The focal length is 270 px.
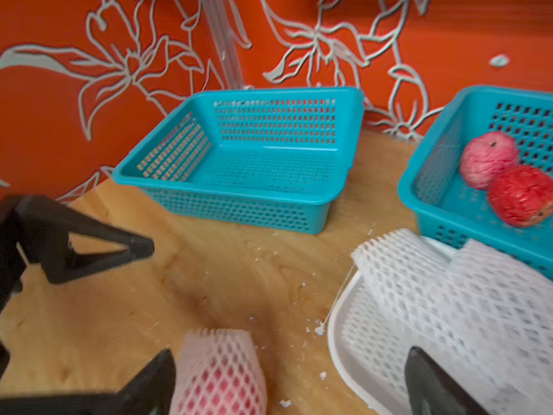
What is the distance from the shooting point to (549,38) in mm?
318

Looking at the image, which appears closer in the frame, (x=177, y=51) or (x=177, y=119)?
(x=177, y=119)

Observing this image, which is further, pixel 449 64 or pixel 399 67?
pixel 399 67

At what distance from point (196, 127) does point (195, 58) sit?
0.866ft

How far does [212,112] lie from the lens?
0.575m

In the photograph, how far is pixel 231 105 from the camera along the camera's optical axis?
1.812 ft

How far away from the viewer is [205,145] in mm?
587

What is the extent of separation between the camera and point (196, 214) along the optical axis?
46.1cm

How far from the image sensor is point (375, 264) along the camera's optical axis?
9.33 inches

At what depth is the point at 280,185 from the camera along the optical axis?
0.488 metres

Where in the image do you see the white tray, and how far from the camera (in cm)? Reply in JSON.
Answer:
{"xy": [335, 349], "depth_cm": 22.7}

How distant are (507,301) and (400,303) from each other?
0.071 meters

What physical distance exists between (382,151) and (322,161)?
114mm

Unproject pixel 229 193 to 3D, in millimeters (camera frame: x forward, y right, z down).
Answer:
(341, -58, -17)

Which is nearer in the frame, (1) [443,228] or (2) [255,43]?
(1) [443,228]

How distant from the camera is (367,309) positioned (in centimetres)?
25.1

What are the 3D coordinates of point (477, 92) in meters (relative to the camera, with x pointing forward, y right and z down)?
(0.371, 0.291, -0.155)

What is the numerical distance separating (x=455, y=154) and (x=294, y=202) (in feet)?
0.876
